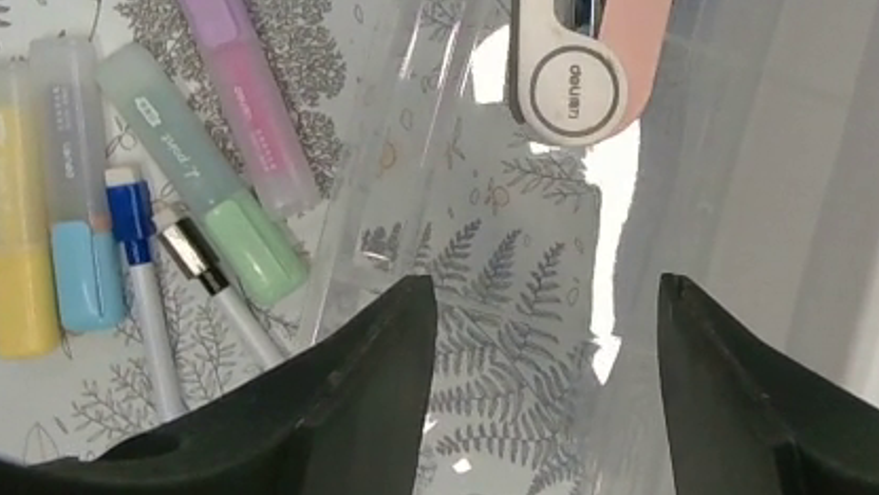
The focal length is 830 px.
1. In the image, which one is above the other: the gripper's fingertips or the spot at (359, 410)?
The gripper's fingertips.
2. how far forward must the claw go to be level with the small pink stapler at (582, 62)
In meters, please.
0.064 meters.
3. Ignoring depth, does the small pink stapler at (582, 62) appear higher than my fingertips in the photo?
Yes.
